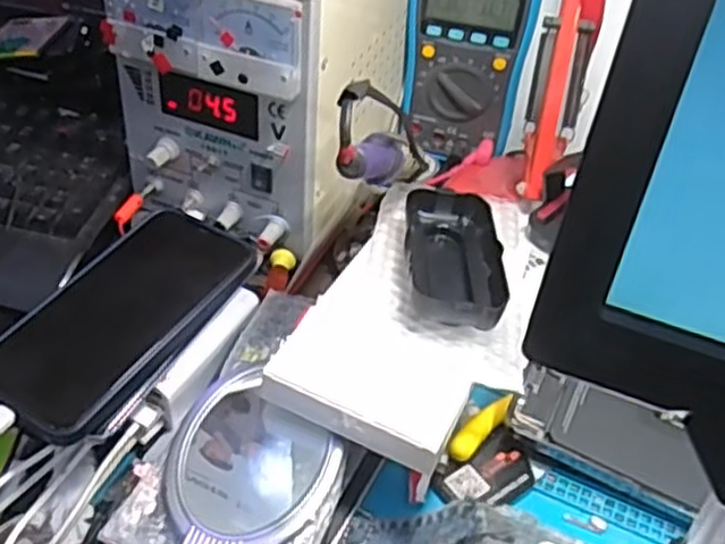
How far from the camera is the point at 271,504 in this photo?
0.38 meters

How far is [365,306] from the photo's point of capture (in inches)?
17.74

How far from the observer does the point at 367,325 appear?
43.9 cm

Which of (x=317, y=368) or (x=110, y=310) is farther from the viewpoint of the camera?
(x=110, y=310)

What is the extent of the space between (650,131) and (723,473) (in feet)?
0.27

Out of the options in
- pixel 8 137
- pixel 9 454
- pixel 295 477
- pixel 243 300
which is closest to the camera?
pixel 295 477

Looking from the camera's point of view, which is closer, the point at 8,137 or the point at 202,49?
the point at 202,49

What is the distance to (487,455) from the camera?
1.464 ft

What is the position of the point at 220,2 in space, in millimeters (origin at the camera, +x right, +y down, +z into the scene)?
(-81, -152, 437)

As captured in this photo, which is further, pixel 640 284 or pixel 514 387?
pixel 514 387

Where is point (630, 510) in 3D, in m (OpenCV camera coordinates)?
(0.136, 0.121, 0.430)

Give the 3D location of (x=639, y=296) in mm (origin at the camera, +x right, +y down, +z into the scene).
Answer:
(61, 5, 182)

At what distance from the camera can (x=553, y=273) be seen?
0.607ft

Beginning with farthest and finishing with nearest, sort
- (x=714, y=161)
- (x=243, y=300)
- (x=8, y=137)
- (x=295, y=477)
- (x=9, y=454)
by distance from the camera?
(x=8, y=137)
(x=243, y=300)
(x=9, y=454)
(x=295, y=477)
(x=714, y=161)

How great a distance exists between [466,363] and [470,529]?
3.21 inches

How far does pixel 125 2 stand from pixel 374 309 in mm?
235

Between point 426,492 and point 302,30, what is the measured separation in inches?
10.06

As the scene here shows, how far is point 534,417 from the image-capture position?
1.466ft

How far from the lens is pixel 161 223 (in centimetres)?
49.8

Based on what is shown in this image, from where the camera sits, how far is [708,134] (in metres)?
0.16

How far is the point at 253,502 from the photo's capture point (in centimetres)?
38.1

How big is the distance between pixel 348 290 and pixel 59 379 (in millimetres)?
167

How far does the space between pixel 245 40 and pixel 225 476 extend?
0.780ft
